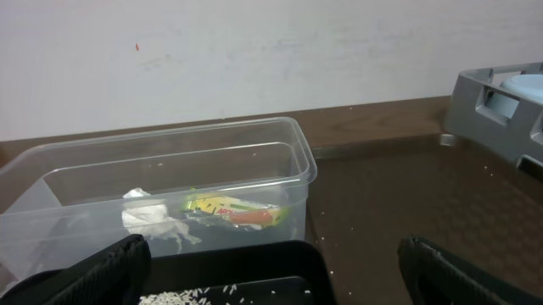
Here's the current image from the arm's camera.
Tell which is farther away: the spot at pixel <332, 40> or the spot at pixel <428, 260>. The spot at pixel <332, 40>
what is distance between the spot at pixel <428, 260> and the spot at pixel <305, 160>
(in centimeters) About 19.2cm
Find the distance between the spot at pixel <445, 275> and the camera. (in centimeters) About 6.8cm
